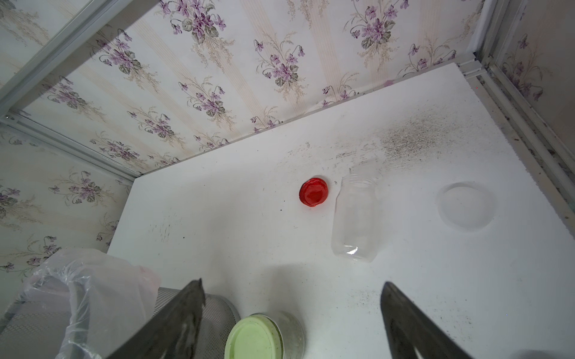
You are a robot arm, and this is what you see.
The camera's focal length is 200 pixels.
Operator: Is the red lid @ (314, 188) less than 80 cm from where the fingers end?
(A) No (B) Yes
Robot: (B)
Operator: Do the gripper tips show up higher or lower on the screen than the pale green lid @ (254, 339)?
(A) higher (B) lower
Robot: (A)
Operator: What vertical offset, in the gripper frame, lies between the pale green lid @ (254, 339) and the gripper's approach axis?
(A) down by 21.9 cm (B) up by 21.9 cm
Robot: (A)
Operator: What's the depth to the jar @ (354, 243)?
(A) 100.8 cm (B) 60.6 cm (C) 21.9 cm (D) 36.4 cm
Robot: (D)
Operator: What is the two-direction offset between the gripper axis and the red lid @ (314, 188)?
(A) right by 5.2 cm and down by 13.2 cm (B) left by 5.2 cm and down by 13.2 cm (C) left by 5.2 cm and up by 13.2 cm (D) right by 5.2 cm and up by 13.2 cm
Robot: (A)
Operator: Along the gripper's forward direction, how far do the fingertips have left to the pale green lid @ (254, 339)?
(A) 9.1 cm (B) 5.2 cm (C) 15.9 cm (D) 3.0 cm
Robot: (A)
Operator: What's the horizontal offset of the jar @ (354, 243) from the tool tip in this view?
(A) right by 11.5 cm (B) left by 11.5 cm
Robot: (A)
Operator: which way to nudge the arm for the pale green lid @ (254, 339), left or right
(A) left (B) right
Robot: (A)
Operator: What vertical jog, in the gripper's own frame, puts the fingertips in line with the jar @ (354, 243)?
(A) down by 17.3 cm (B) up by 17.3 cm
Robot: (A)
